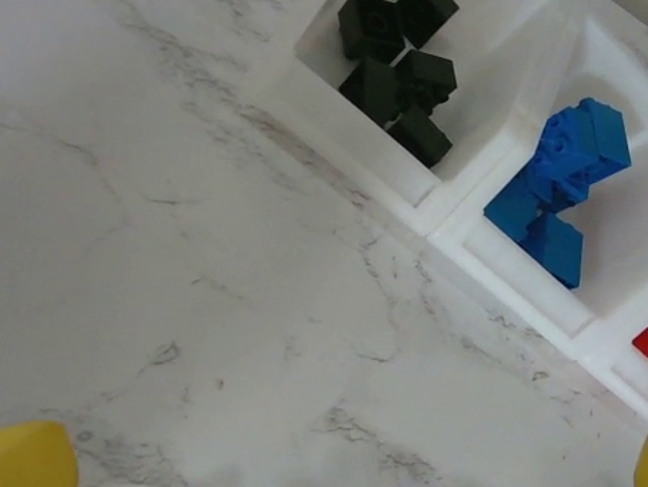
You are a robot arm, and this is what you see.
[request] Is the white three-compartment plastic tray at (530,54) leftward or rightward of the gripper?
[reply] right
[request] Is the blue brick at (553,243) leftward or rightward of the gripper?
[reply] right
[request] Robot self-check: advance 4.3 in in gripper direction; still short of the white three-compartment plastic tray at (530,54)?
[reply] Yes
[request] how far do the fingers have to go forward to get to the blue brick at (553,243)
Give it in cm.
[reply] 23.5
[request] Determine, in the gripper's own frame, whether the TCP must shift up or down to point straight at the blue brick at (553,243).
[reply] down
